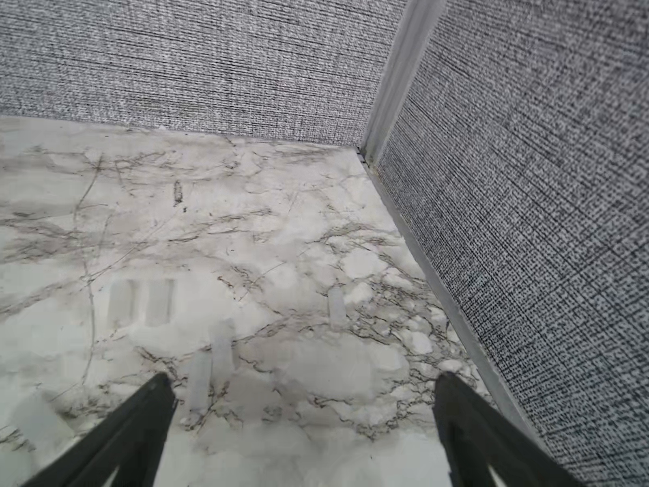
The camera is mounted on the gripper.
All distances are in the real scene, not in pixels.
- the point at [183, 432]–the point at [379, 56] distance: 53.2 cm
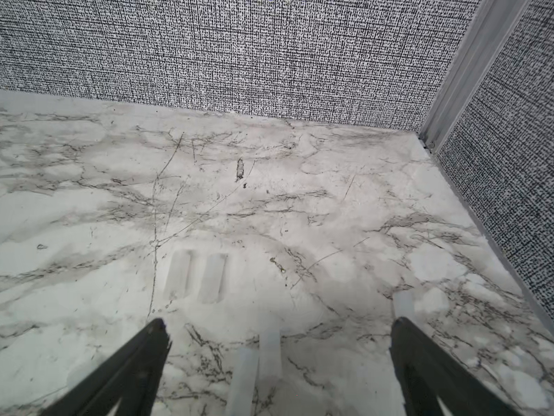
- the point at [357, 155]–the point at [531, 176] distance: 20.7 cm
